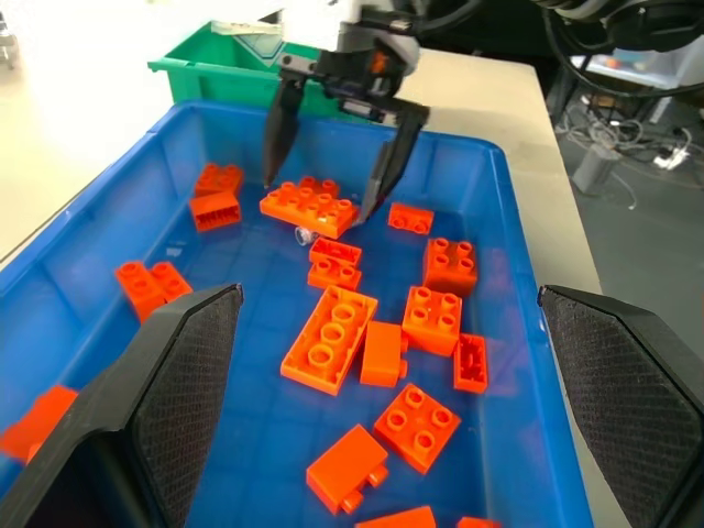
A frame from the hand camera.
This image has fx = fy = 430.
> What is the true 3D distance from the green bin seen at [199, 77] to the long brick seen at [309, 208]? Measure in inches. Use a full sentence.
The long brick seen at [309, 208] lies at a distance from the green bin seen at [199, 77] of about 5.5 in.
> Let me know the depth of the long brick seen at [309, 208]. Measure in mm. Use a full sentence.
The long brick seen at [309, 208] lies at roughly 280 mm from the camera.
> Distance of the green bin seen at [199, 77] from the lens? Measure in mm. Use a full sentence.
The z-distance from the camera to the green bin seen at [199, 77] is 319 mm.
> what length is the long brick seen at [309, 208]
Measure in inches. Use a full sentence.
The maximum extent of the long brick seen at [309, 208] is roughly 2.4 in.
